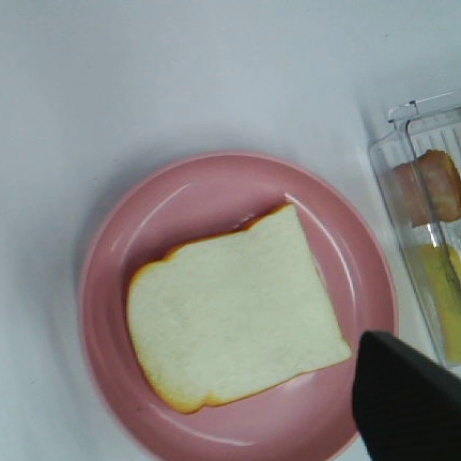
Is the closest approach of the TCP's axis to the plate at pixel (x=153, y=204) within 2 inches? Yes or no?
Yes.

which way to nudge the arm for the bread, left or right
Right.

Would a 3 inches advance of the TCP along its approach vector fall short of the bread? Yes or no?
Yes.

